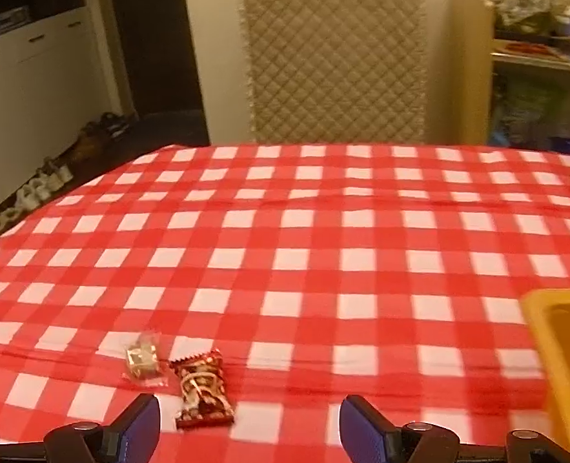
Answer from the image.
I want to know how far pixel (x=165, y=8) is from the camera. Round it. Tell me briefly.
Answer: From the lens, pixel (x=165, y=8) is about 277 centimetres away.
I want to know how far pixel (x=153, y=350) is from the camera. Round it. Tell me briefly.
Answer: From the lens, pixel (x=153, y=350) is about 30 centimetres away.
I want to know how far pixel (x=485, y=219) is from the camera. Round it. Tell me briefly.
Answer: From the lens, pixel (x=485, y=219) is about 42 centimetres away.
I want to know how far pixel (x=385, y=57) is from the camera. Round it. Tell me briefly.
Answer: From the lens, pixel (x=385, y=57) is about 105 centimetres away.
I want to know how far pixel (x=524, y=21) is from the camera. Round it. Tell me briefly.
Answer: From the lens, pixel (x=524, y=21) is about 95 centimetres away.
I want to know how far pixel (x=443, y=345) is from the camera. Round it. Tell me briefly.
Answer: From the lens, pixel (x=443, y=345) is about 30 centimetres away.
